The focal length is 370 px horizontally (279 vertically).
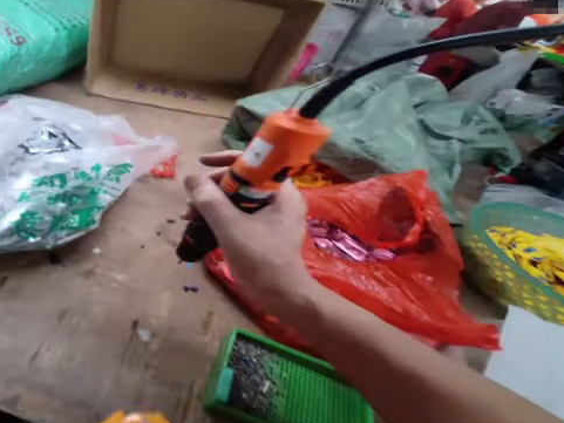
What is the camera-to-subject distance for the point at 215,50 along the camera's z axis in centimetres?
93.8

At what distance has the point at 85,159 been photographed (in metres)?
0.419

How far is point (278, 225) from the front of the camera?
27.3 centimetres

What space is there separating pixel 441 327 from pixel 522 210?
0.475m

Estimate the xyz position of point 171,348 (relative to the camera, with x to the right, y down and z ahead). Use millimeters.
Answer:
(-112, 185, 397)

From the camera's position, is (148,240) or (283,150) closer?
(283,150)

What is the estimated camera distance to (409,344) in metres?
0.299

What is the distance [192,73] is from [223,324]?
83.6 cm

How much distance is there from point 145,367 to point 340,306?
0.715 feet

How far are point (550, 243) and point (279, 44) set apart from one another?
2.107ft

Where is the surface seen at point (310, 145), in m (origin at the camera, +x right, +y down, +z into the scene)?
(0.015, -0.050, 0.227)

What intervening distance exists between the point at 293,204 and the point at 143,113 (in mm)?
568

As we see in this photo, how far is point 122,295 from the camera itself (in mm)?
411

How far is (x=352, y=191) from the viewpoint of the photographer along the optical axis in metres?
0.498

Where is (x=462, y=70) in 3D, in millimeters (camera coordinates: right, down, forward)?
(1338, -1480, 3349)

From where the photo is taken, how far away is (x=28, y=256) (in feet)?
1.249

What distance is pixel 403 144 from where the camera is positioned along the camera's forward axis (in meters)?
0.702

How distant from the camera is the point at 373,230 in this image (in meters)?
0.521

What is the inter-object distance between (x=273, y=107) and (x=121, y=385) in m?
0.511
